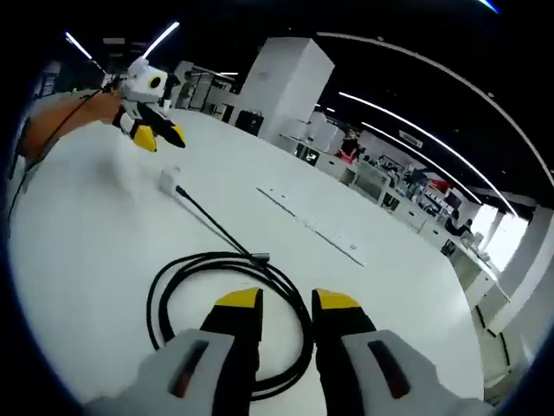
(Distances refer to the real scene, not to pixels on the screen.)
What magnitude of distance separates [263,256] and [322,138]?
2.424m

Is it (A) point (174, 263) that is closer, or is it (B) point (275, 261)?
(A) point (174, 263)

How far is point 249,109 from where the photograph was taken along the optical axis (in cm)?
288.4

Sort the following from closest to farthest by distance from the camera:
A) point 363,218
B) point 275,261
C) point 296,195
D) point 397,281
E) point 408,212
point 275,261 < point 397,281 < point 296,195 < point 363,218 < point 408,212

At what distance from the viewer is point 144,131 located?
173mm

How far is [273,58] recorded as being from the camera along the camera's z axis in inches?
95.91

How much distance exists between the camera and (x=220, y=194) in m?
0.347

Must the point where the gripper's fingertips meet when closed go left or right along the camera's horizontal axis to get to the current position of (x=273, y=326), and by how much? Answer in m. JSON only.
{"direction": "left", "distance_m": 0.026}

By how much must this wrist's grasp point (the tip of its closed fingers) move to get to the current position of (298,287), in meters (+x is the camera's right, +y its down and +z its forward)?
(0.003, 0.043, 0.094)

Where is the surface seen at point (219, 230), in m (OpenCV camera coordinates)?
(-0.100, 0.028, 0.258)

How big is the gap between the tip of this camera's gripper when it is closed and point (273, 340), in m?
0.075

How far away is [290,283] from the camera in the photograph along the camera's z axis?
0.208 meters

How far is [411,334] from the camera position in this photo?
18.8cm

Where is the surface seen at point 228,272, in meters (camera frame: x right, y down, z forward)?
(-0.068, 0.072, 0.199)

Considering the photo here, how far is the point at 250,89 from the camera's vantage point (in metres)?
2.803

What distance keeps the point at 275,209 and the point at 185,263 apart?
235mm

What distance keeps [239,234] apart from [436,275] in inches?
23.50

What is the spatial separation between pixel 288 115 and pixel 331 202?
9.336 feet

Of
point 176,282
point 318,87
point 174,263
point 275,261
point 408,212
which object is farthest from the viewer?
point 318,87

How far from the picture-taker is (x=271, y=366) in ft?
0.388

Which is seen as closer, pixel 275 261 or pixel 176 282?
pixel 176 282

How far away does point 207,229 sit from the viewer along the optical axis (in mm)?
248

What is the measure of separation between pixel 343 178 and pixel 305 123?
1.073 m

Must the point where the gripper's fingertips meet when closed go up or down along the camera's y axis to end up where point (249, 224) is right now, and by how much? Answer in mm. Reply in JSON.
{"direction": "up", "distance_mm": 34}

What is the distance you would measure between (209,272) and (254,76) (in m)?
3.644

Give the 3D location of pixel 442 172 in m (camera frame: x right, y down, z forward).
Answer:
(4.895, -1.206, 4.111)

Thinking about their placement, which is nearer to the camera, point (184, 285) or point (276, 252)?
point (184, 285)
